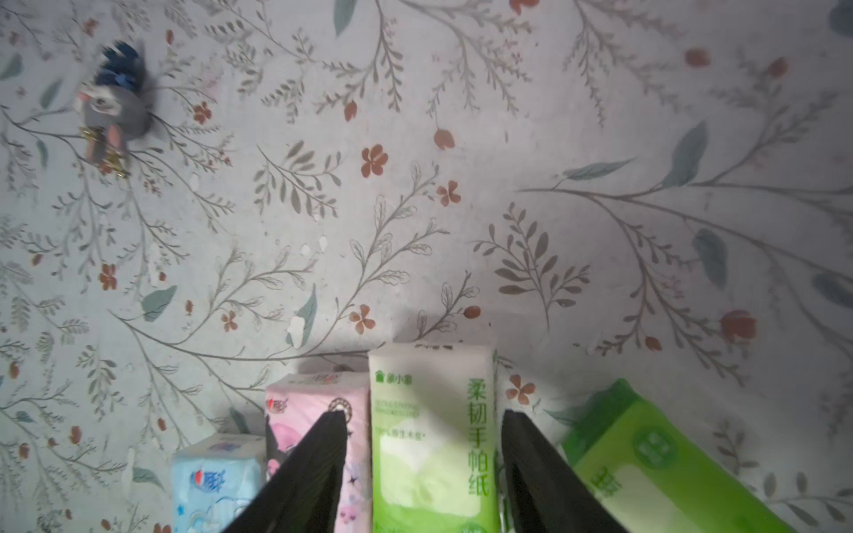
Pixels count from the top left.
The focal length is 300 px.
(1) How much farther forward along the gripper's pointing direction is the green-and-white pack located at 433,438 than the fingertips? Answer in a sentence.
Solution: For the fingertips to be even with the green-and-white pack located at 433,438, the arm must advance 1.3 cm.
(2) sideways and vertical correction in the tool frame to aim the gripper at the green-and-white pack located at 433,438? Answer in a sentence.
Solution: Aligning the claw with the green-and-white pack located at 433,438 in the tool frame takes 0.4 cm right and 2.3 cm down.
